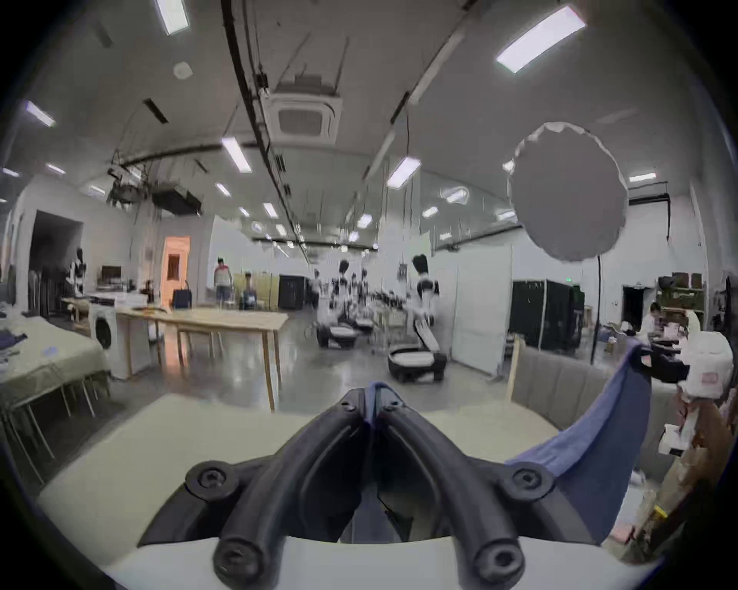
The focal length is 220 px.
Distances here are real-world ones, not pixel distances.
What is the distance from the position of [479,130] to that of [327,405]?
6090 mm

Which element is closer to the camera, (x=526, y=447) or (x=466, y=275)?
(x=526, y=447)

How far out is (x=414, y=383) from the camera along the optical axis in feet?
8.127

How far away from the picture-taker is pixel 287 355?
318.7 centimetres

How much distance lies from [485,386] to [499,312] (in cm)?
96.5

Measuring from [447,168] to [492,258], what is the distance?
15.575 feet

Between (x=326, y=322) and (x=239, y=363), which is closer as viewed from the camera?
(x=239, y=363)

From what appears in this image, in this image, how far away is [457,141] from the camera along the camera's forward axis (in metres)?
4.422

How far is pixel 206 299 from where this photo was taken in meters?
5.458

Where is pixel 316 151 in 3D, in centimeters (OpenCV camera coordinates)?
(-157.2, -433.4, 554.0)

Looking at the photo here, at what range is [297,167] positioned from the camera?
6.335 meters

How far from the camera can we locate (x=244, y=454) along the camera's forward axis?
57.0 cm

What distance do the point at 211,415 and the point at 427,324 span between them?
7.765ft

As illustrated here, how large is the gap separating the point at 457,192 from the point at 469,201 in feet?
2.866

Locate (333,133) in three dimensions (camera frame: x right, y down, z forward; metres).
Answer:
(-0.516, -2.351, 2.562)

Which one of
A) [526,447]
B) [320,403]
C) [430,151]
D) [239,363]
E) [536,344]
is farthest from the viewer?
[430,151]

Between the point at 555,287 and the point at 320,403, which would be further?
the point at 555,287

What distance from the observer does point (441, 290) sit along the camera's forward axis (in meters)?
3.688

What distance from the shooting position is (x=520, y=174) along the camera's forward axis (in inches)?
40.65

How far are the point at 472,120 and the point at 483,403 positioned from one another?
5.414 meters

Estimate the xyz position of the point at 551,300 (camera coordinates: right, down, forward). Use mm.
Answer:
(3436, 84, 3190)

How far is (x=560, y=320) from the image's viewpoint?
3.252 meters

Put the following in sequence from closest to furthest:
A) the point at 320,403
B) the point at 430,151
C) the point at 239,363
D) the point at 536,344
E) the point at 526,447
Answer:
the point at 526,447, the point at 320,403, the point at 239,363, the point at 536,344, the point at 430,151
